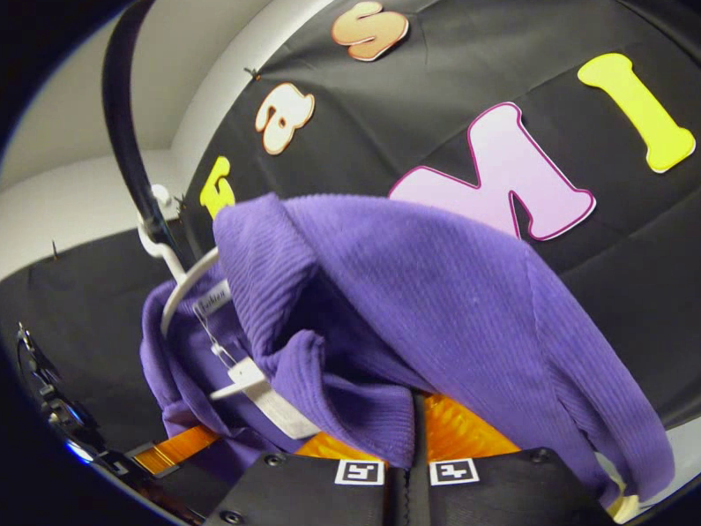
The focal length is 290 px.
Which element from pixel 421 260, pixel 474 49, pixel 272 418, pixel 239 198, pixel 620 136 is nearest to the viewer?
pixel 421 260

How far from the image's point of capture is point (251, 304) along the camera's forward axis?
9.8cm

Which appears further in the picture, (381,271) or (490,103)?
(490,103)

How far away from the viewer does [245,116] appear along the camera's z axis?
29.95 inches

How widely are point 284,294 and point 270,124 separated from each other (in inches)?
31.36

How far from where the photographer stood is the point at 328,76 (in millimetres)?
569

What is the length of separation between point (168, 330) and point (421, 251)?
193 mm

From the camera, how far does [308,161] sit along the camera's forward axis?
26.02 inches

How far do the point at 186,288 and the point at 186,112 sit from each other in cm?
214.6

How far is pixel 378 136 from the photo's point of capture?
21.54 inches

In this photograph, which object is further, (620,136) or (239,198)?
(239,198)

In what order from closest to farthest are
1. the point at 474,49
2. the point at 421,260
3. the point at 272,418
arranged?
the point at 421,260, the point at 272,418, the point at 474,49

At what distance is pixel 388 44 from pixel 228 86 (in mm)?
1221

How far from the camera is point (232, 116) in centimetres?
79.9

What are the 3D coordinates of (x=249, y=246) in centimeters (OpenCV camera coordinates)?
(-4.0, -0.7, 10.6)

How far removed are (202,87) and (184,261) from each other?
138.7 cm

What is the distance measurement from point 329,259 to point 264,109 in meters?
0.839

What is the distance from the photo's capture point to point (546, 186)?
407 mm

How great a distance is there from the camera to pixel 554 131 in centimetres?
36.1

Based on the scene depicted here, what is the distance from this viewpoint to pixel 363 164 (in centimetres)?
58.4

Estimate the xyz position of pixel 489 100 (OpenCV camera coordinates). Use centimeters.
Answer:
(25.1, -35.8, 40.7)

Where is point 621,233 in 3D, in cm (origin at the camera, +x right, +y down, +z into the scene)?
(50.2, -6.1, 34.4)

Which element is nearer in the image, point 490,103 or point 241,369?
point 241,369
